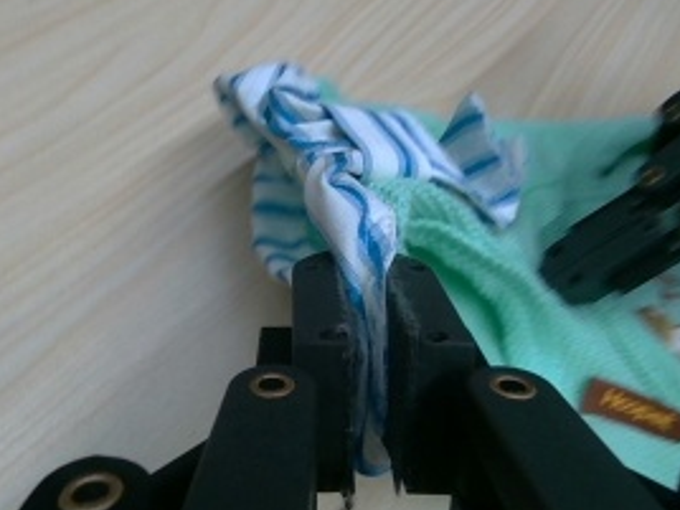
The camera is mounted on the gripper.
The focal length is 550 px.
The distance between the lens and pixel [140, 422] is 153mm.
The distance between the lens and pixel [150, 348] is 164mm.
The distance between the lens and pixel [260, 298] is 181mm.
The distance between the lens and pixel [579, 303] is 187mm.
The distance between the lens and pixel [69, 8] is 236mm.
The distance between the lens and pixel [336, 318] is 83mm.
